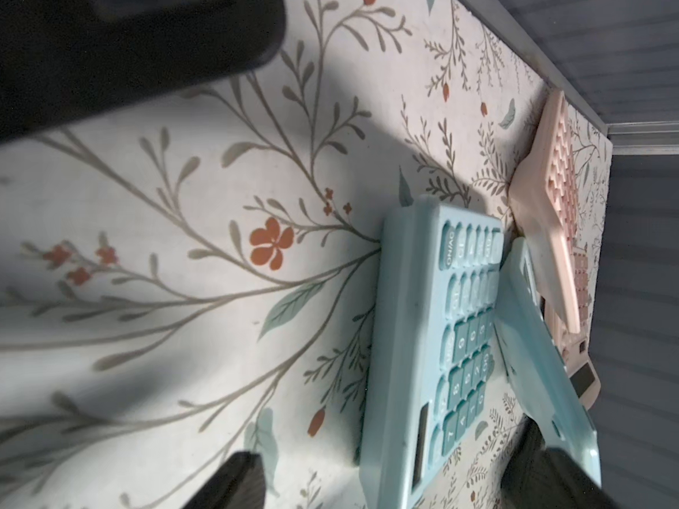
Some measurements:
Of the spot at pixel x=466, y=377 and the spot at pixel x=90, y=414, the camera is closer to the spot at pixel x=90, y=414.
Measured from the camera, the spot at pixel x=493, y=410 is 28.5 cm away.
The camera's distance to the spot at pixel x=533, y=373 comes out to 20.2 cm.
